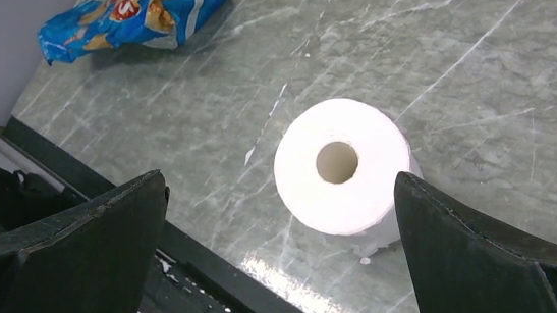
If you cut the picture in two and binned the half with the blue snack bag located at x=159, y=14, which half, left or right, did you bin?
left
From the wrist camera's view, on which side of the gripper, right or left, could another object sit while sharing the white roll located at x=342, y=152's side?
right
